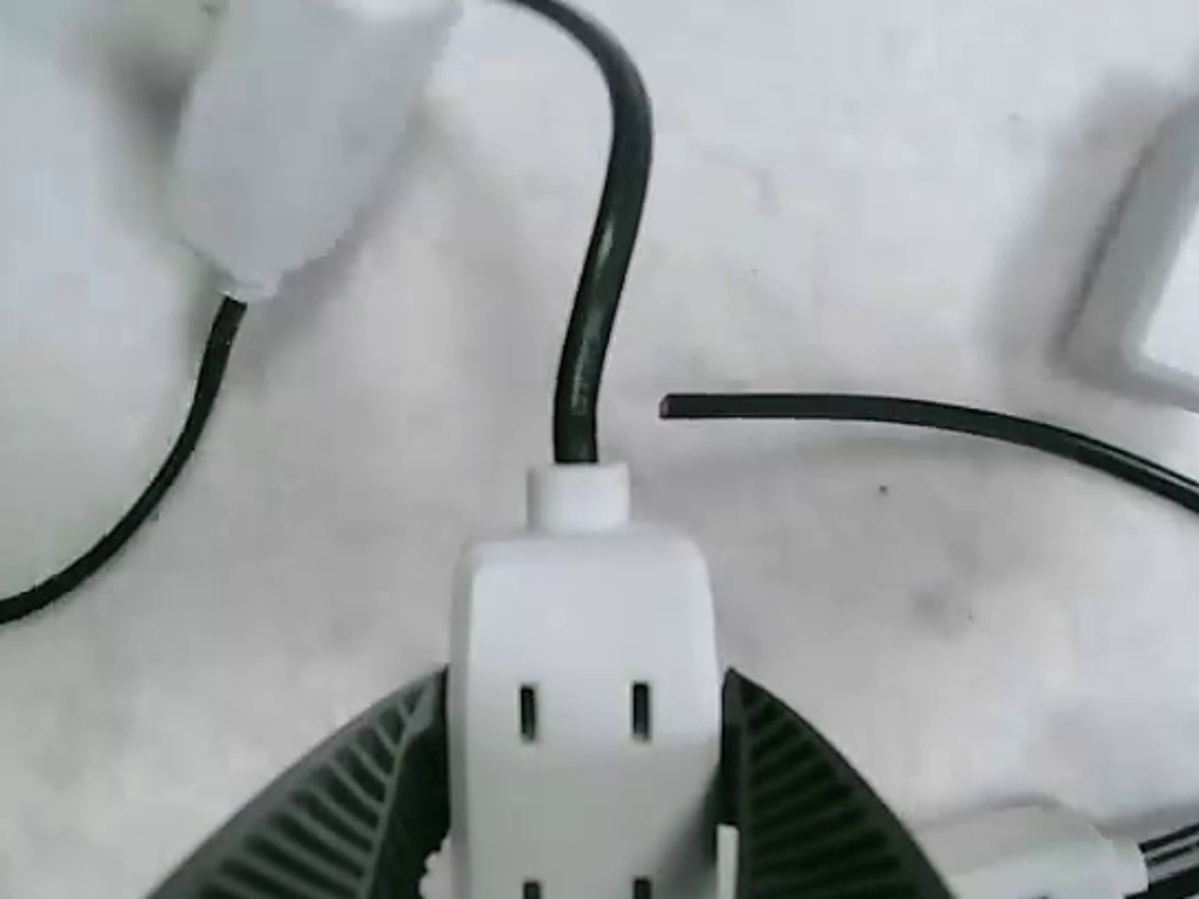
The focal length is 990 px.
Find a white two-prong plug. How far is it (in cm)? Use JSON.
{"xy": [584, 663], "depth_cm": 11.3}
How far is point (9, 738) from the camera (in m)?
0.20
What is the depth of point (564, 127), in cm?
17.0
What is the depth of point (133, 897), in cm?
21.1
